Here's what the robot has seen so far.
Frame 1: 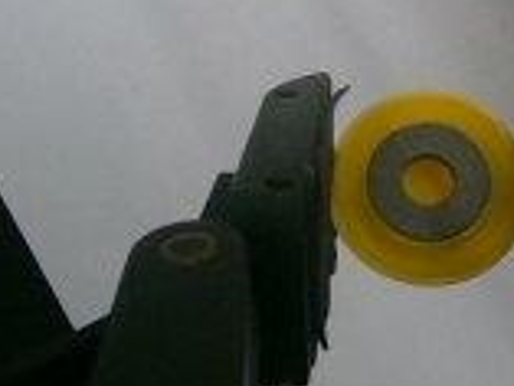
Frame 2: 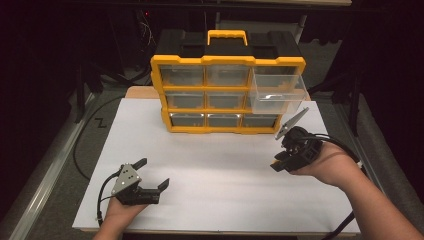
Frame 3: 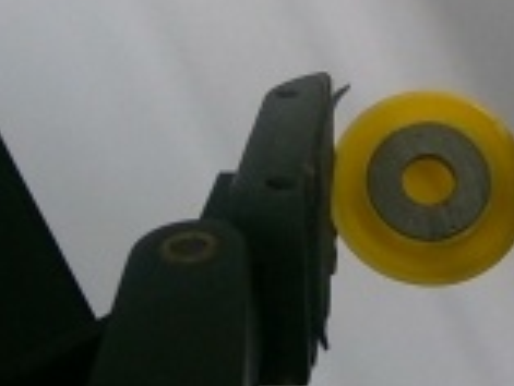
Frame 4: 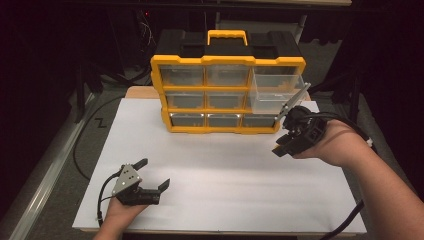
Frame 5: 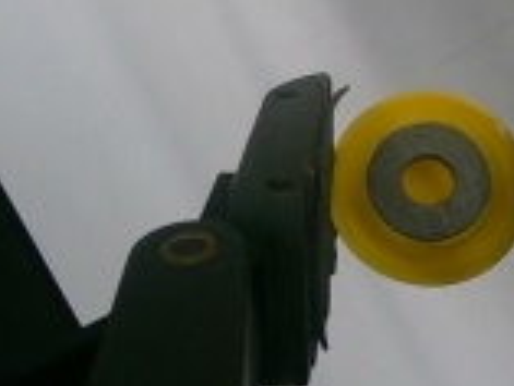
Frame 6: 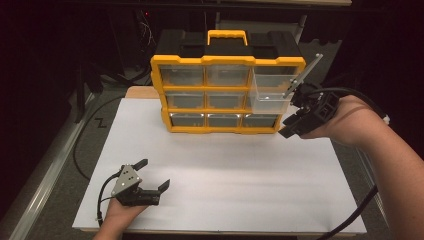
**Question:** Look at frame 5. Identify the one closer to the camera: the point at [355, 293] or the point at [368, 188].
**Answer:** The point at [368, 188]

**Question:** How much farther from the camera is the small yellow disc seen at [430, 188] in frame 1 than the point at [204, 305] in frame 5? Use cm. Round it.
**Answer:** 3 cm

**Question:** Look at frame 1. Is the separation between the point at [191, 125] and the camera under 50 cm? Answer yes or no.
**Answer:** Yes

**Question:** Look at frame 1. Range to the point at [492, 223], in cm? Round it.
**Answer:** 10 cm

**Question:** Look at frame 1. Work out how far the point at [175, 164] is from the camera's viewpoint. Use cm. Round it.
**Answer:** 26 cm

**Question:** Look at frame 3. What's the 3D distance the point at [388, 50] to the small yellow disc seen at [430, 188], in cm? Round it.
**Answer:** 20 cm

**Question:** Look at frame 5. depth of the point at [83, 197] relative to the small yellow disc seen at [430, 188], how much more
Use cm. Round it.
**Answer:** 27 cm

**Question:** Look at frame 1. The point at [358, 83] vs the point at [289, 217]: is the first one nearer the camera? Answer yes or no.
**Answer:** No

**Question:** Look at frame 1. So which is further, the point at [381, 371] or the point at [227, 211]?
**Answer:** The point at [381, 371]

